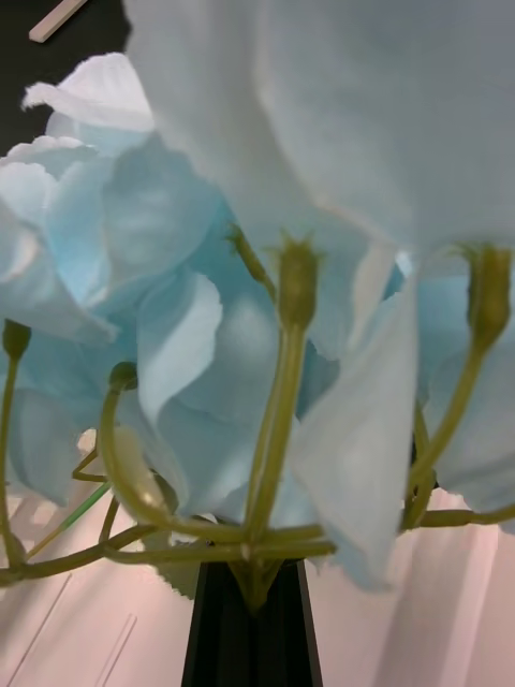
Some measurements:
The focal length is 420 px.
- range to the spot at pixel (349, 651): 25 cm.
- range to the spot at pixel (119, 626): 26 cm.
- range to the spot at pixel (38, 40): 163 cm.
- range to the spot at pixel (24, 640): 26 cm.
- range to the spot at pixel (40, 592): 27 cm.
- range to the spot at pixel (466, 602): 26 cm.
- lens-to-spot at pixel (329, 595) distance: 26 cm.
